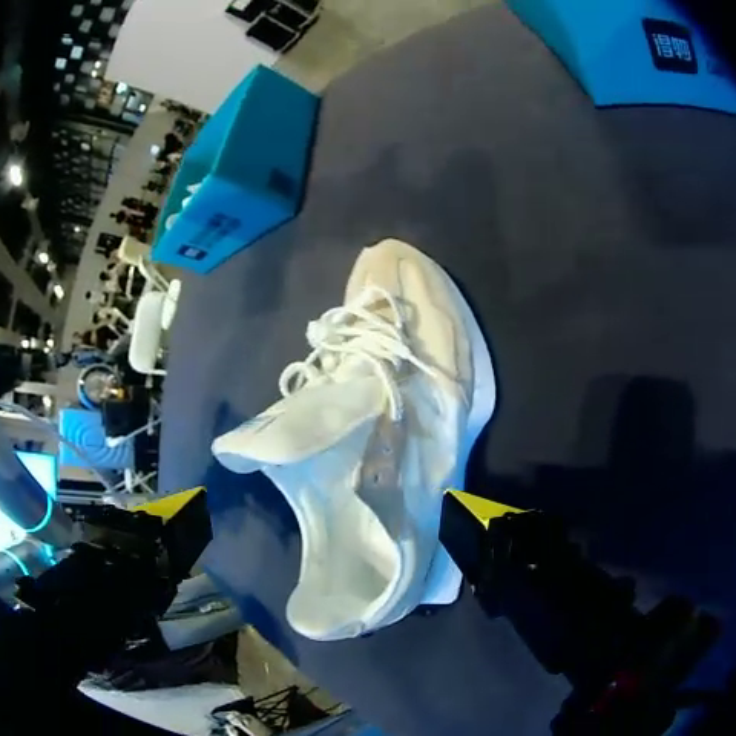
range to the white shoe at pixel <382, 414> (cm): 15.3
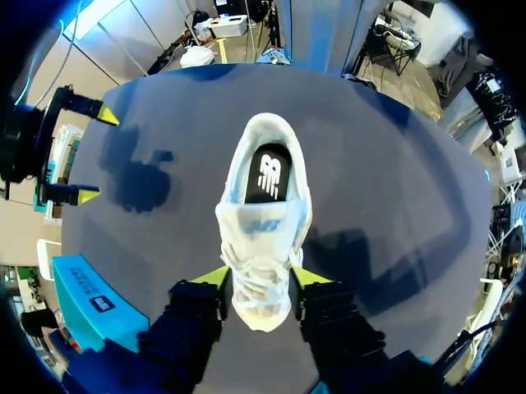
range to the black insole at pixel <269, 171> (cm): 22.9
